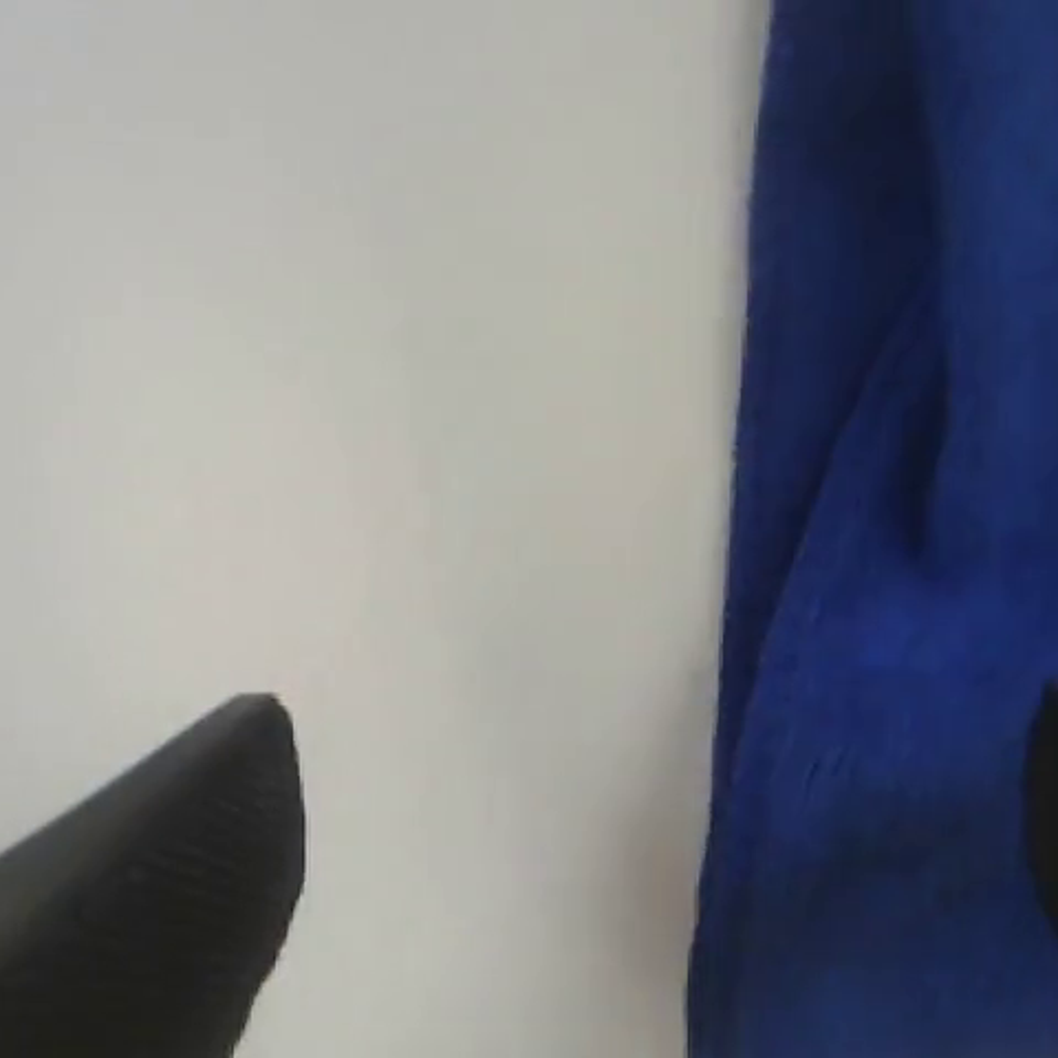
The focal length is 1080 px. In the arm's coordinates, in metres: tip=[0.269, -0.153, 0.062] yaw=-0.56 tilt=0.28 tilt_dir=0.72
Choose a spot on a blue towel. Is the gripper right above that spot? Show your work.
Blue towel: at (1045, 435)
Spot straight below the gripper: (628, 639)
Gap right in the picture ≈ 0.057 m
Gap up in the picture ≈ 0.035 m
Picture right, in the arm's axes = (cos(yaw), sin(yaw)) = (cos(-0.56), sin(-0.56)) = (0.847, -0.531)
Picture up, in the arm's axes = (-sin(yaw), cos(yaw)) = (0.531, 0.847)
Move = gap right · picture right + gap up · picture up = 0.057 · (0.847, -0.531) + 0.035 · (0.531, 0.847) = (0.067, -0.001) m
Target = tip + move = (0.269, -0.153) + (0.067, -0.001) = (0.336, -0.154) m
Length of the move = √(0.067² + (-0.001)²) = 0.067 m
Lined up (within 0.02 m)? 0.067 ≥ 0.02, so no
